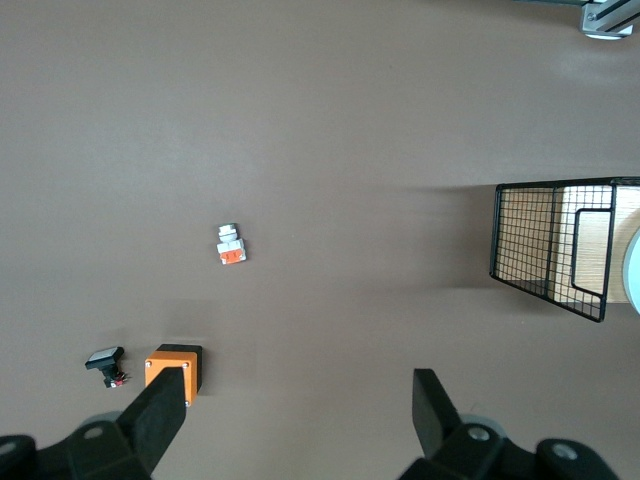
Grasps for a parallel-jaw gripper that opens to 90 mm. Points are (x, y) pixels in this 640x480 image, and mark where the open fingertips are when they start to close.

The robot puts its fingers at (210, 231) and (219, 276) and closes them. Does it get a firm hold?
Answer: No

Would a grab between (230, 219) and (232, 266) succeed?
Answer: Yes

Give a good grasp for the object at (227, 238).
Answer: [[214, 246], [250, 239]]

